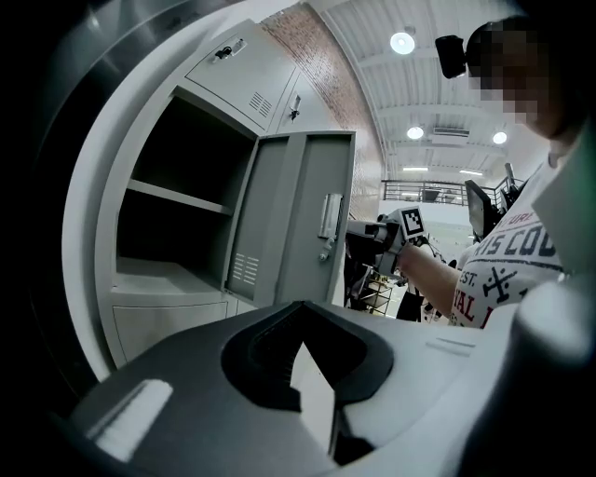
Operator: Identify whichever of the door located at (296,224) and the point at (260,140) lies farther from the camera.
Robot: the point at (260,140)
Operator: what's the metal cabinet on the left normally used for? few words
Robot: Storing belongings
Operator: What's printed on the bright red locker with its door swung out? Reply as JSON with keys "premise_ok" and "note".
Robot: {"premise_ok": false, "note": "The locker with its door swung out is grey, not bright red."}
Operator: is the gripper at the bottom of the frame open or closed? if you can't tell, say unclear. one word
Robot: Unclear
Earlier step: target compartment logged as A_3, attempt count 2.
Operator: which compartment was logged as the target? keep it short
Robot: Compartment A_3
